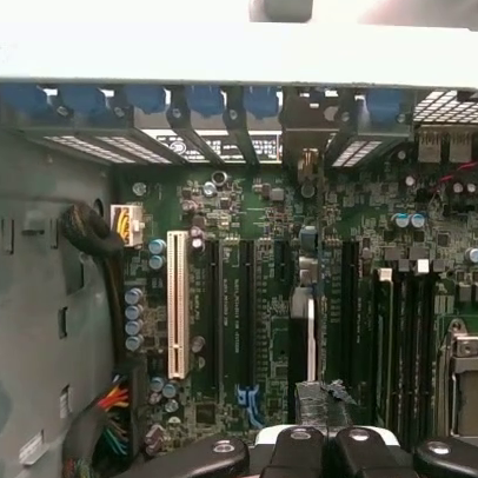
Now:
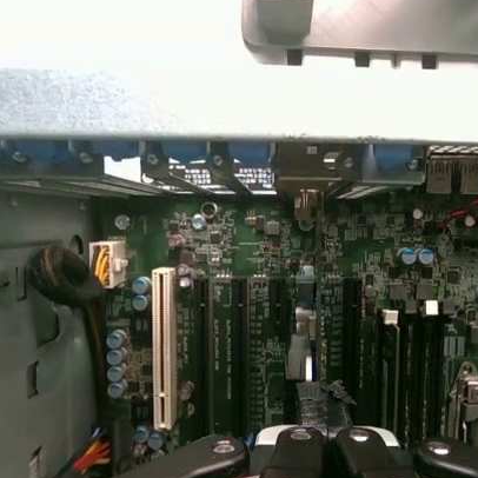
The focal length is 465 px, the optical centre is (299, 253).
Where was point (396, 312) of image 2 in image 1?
[390, 270]
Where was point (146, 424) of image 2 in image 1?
[161, 375]
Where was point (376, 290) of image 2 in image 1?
[372, 252]
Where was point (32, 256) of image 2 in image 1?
[63, 211]
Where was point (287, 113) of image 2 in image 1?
[295, 62]
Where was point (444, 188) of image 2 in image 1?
[434, 158]
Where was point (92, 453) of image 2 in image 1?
[113, 396]
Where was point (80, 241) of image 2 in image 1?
[101, 205]
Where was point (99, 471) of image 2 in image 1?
[119, 414]
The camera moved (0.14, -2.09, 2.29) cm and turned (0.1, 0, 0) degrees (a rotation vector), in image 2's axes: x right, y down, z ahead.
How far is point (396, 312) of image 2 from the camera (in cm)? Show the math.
In image 1: (390, 270)
Lens distortion: small
Without the rotation = (390, 270) rotated by (-0.1, 0, 0) degrees = (390, 271)
Disparity in y = 271 − 312 = -41 px
Pixels from centre = 271 − 253 = 18 px
Depth = (focal length × move down − pixels from centre × move ahead) ÷ disparity = (465 × (-2.09) − 18 × 2.29) ÷ (-41) = (-971.85 − 41.22) ÷ (-41) = -1013.07 ÷ (-41) = 24.7 cm
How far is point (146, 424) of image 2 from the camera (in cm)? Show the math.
In image 1: (161, 375)
Lens distortion: small
Without the rotation = (161, 375) rotated by (-0.1, 0, 0) degrees = (161, 376)
Disparity in y = 376 − 424 = -48 px
Pixels from centre = 376 − 253 = 123 px
Depth = (focal length × move down − pixels from centre × move ahead) ÷ disparity = (465 × (-2.09) − 123 × 2.29) ÷ (-48) = (-971.85 − 281.67) ÷ (-48) = -1253.52 ÷ (-48) = 26.1 cm
